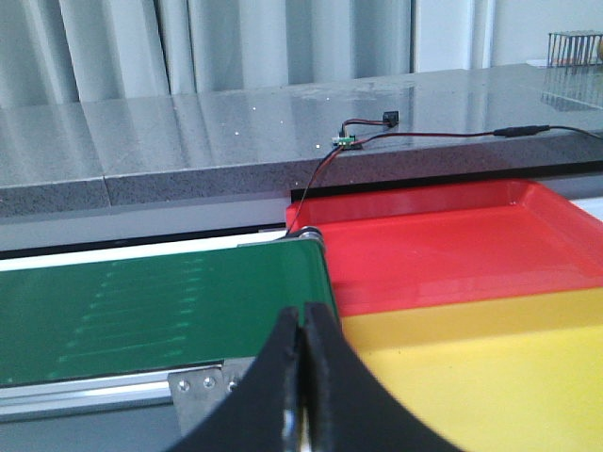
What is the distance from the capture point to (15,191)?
21.84 inches

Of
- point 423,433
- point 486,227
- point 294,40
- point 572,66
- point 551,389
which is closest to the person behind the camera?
point 423,433

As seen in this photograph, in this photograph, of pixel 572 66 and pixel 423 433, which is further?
pixel 572 66

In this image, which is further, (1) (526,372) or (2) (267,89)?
(2) (267,89)

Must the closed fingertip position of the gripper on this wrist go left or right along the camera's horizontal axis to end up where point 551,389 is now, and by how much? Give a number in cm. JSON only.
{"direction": "right", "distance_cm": 17.7}

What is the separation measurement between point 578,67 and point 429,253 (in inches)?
30.56

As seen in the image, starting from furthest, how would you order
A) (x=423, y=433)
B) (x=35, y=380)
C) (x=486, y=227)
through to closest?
(x=486, y=227) → (x=35, y=380) → (x=423, y=433)

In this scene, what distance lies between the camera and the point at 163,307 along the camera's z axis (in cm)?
34.5

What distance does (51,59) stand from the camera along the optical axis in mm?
1158

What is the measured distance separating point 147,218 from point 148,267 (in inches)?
8.27

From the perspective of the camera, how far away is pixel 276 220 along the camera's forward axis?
2.012ft

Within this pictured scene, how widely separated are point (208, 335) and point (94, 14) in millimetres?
1118

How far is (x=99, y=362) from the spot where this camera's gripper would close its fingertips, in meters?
0.229

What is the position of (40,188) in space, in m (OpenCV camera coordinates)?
(-0.306, -0.031, 0.555)

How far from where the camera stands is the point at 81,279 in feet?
1.283

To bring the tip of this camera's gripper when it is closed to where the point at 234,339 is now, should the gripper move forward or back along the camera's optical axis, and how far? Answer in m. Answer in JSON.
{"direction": "forward", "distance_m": 0.187}

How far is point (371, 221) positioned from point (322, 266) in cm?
23.5

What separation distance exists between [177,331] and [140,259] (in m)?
0.119

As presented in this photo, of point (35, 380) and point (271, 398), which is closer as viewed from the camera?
point (271, 398)

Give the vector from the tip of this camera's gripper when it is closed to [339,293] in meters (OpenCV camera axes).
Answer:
(0.038, 0.046, 0.343)

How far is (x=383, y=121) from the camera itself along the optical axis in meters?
0.667

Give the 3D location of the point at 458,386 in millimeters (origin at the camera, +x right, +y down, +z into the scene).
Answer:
(116, 125, 340)

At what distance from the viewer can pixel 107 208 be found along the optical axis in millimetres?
579

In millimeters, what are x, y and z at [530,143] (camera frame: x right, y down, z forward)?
(283, -87, 571)

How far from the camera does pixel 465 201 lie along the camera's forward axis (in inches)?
23.79

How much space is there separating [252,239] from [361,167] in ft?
0.543

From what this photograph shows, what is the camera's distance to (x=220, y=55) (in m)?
1.219
